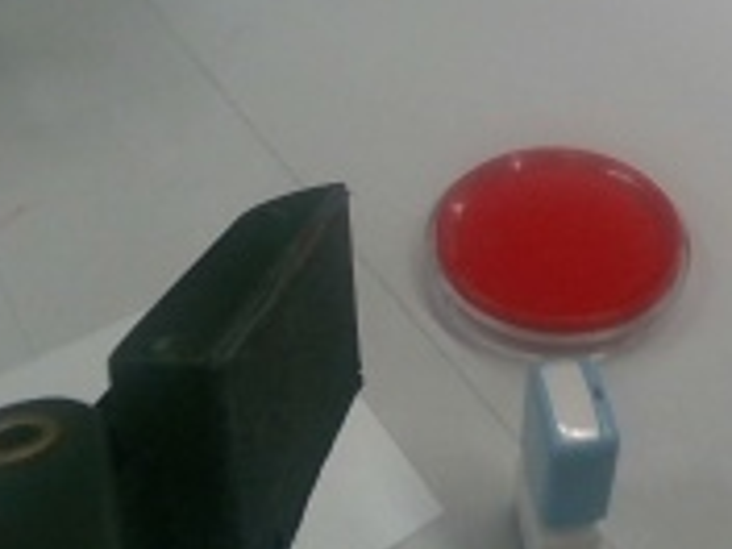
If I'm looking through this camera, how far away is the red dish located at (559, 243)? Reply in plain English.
The red dish located at (559, 243) is at a depth of 10.6 inches.
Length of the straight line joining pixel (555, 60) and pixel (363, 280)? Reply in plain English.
The vector from pixel (555, 60) to pixel (363, 280) has a length of 5.3 inches.
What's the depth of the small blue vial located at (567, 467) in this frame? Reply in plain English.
In camera coordinates, the small blue vial located at (567, 467) has a depth of 6.9 inches.
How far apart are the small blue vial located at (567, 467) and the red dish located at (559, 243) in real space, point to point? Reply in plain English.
The real-world distance between the small blue vial located at (567, 467) and the red dish located at (559, 243) is approximately 4.2 inches.
